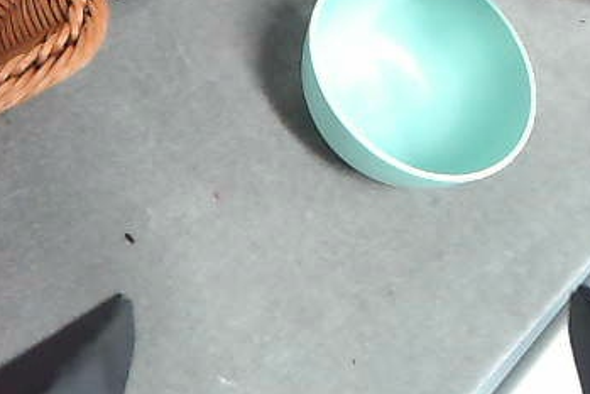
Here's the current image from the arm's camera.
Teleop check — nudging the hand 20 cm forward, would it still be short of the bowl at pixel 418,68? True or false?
true
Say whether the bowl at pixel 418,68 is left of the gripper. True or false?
false
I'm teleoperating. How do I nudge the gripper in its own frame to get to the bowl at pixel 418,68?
right: 3.5 cm / down: 4.7 cm / forward: 30.7 cm
